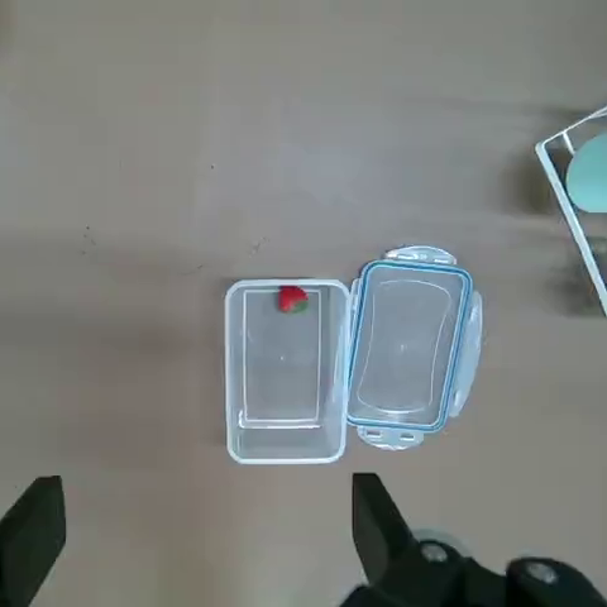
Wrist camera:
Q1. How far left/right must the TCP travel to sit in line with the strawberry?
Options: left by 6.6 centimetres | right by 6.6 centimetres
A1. right by 6.6 centimetres

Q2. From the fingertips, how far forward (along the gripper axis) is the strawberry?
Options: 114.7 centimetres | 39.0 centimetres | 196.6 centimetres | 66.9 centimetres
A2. 39.0 centimetres

